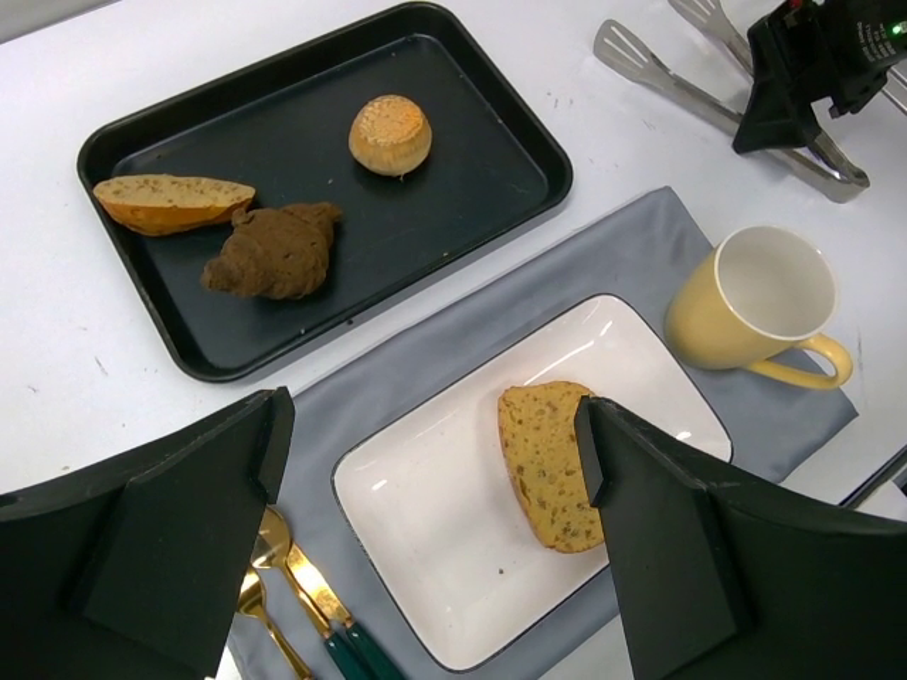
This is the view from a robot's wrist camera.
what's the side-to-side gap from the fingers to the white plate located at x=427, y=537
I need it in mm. left: 12
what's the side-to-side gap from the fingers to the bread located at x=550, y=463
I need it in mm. right: 69
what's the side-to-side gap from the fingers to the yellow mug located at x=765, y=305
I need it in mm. right: 224
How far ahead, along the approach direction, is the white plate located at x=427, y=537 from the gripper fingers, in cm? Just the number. 5.2
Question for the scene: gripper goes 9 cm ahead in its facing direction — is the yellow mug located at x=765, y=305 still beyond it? Yep
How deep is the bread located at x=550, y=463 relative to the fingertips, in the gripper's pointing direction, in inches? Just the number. 3.5
